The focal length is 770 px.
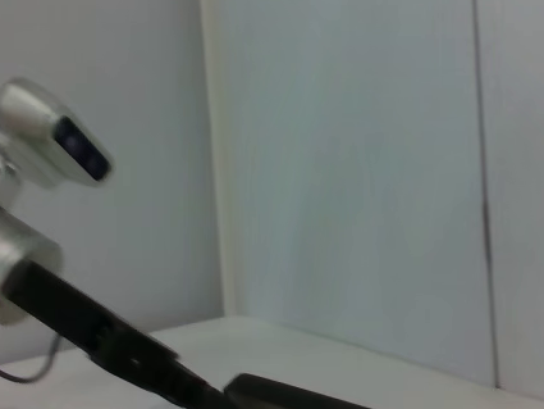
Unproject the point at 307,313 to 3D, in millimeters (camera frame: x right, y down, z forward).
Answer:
(40, 122, 864)

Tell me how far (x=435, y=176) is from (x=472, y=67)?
100mm

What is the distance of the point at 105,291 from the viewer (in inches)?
34.99

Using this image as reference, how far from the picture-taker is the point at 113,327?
0.42 m

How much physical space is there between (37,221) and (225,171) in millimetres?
238

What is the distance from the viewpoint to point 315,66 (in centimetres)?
78.9

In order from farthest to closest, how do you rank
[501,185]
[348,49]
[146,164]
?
1. [146,164]
2. [348,49]
3. [501,185]

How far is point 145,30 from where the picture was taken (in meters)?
0.90

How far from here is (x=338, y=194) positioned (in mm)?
787

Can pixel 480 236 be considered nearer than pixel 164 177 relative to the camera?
Yes

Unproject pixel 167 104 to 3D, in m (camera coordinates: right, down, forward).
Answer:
(-0.125, -0.119, 0.921)

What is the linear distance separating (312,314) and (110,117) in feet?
1.04

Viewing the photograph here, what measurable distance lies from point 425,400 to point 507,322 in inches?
3.66

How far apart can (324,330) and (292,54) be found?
11.73 inches

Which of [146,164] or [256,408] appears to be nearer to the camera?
[256,408]

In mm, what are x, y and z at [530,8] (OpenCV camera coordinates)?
(188, -143, 571)

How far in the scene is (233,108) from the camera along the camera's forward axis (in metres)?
0.93

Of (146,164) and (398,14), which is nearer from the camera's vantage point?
(398,14)

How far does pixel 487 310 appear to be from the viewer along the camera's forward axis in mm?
651

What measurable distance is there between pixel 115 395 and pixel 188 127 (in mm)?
362

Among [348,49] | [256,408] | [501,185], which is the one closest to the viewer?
[256,408]

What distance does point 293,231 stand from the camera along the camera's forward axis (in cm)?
86.1

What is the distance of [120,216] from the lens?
0.90 meters
